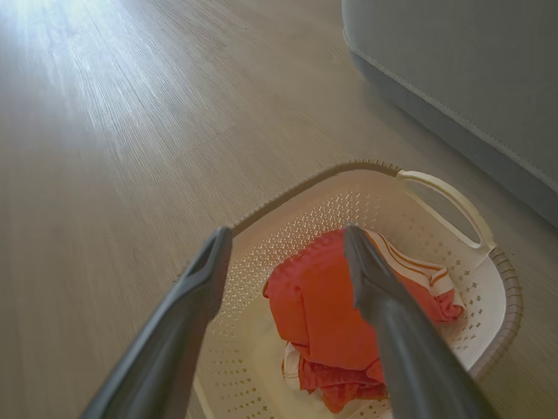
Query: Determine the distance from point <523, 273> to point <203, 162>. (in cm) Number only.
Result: 56
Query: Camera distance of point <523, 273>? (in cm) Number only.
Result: 36
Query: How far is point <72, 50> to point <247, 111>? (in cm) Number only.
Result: 80
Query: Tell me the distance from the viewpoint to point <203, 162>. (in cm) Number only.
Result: 58
